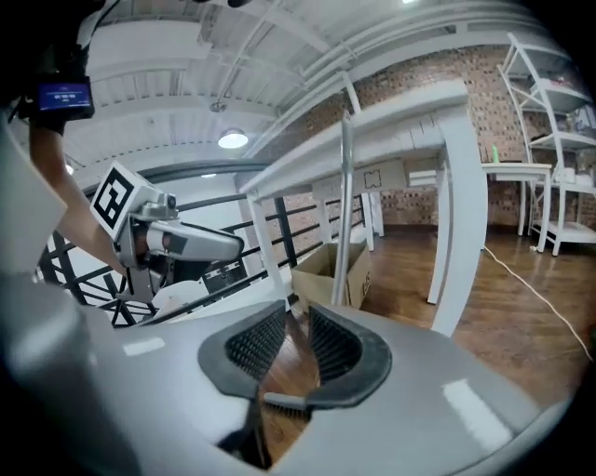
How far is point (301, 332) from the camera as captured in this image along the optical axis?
2.091ft

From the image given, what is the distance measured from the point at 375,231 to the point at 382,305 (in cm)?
131.0

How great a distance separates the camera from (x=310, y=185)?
32.73 inches

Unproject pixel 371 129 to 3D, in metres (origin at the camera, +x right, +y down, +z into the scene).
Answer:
(0.128, -0.184, 0.198)

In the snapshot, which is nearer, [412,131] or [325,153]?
[412,131]

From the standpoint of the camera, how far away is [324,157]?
29.6 cm

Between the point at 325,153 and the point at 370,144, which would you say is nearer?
the point at 370,144

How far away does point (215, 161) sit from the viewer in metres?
0.543

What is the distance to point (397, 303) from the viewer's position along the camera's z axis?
646 mm

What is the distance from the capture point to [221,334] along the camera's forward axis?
2.24 inches

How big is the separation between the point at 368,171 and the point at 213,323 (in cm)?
67.0

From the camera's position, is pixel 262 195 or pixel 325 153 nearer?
pixel 325 153

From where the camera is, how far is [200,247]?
118 millimetres

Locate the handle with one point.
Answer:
[346,204]

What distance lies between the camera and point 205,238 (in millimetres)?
119

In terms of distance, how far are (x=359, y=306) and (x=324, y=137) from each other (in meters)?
0.813

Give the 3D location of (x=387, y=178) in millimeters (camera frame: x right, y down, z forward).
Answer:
(356, -221, 486)

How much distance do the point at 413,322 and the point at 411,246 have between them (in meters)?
0.994
